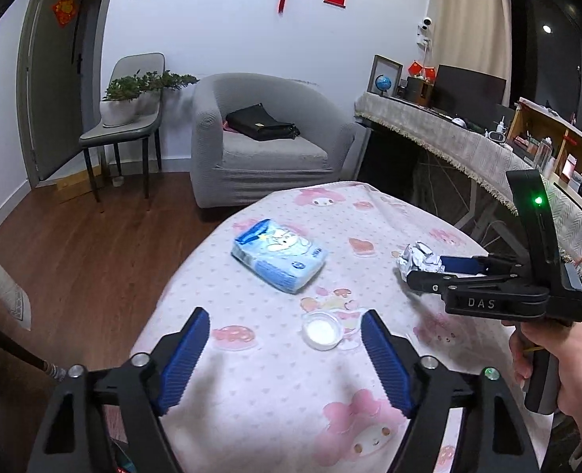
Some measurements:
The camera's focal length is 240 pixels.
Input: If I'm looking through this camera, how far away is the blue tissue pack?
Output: Maybe 0.197 m.
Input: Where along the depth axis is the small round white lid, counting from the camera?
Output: Roughly 0.172 m from the viewpoint.
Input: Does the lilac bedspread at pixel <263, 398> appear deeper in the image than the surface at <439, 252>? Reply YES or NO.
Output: I can't spot any lilac bedspread.
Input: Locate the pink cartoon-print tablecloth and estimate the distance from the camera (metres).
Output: <286, 401>, 0.125 m
